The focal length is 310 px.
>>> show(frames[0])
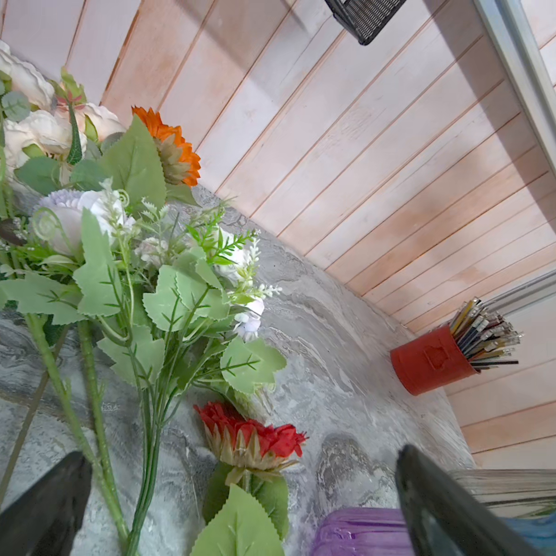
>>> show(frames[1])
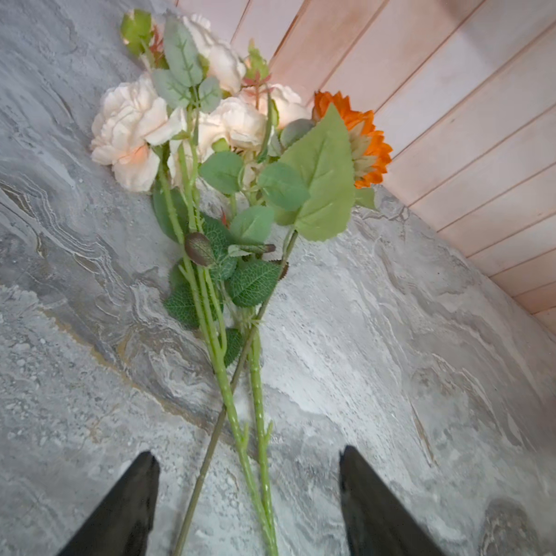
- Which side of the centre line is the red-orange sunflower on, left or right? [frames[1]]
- Right
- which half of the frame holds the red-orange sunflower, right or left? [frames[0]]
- Left
